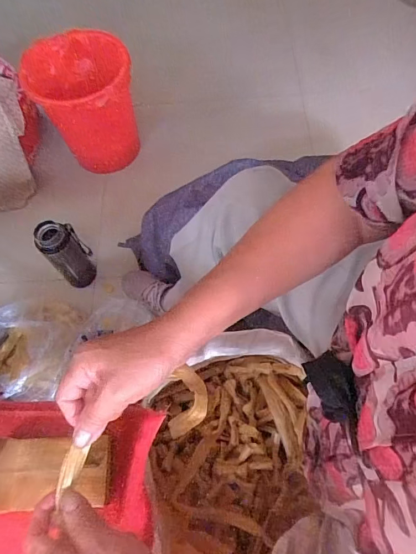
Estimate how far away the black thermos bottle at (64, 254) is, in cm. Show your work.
Edges: (39, 223), (93, 281)
True span ≈ 17.6 cm
Span in the image = √((93 − 39)² + (281 − 223)²) = 79 px
Focal length ≈ 380 px
Distance from the camera = focal length × true span / span in the image = 380 × 17.6 / 79 = 84.7 cm
